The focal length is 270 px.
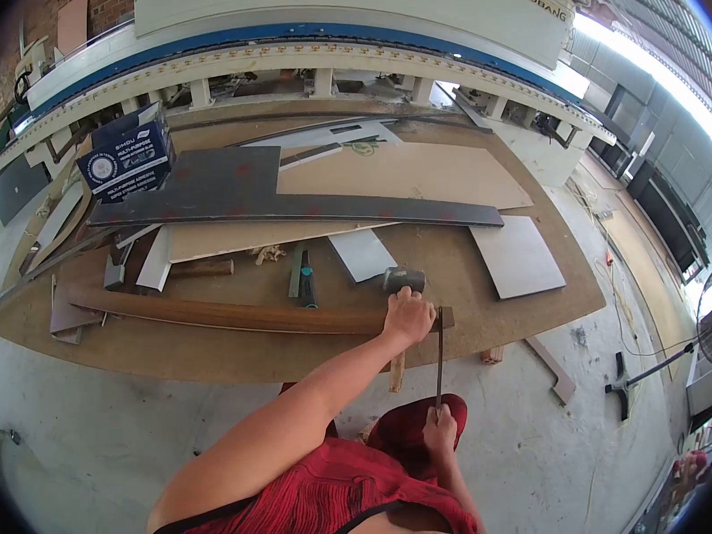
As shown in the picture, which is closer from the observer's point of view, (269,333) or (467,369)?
(269,333)

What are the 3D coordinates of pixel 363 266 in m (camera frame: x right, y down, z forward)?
(0.016, -0.001, 0.608)

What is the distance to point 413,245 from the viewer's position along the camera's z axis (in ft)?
2.28

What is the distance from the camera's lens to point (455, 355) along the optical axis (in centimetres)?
53.1

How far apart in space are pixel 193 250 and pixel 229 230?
0.10 metres

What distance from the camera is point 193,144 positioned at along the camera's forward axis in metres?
0.83

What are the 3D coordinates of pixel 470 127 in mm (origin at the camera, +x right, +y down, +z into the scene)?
(602, -719, 1200)

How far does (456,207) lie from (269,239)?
53.5cm

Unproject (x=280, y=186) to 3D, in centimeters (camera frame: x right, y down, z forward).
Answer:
(-18.9, -20.0, 64.8)

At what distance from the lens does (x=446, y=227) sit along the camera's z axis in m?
0.73

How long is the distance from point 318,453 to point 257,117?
113.9 cm

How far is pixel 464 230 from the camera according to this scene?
73.2 cm

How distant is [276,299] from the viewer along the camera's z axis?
0.54 meters

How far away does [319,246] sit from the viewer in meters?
0.65

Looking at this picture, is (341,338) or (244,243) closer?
(341,338)

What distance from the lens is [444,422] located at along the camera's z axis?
17.62 inches

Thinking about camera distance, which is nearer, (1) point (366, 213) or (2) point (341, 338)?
(2) point (341, 338)

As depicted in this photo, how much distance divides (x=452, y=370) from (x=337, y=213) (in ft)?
2.85

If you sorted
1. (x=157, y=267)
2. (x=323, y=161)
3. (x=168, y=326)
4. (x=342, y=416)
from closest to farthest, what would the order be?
(x=168, y=326) < (x=157, y=267) < (x=323, y=161) < (x=342, y=416)

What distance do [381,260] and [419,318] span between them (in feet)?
0.61

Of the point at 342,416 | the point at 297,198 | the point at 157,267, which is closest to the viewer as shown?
the point at 157,267

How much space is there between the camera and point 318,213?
2.129 ft

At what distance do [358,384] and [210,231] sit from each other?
0.47 m
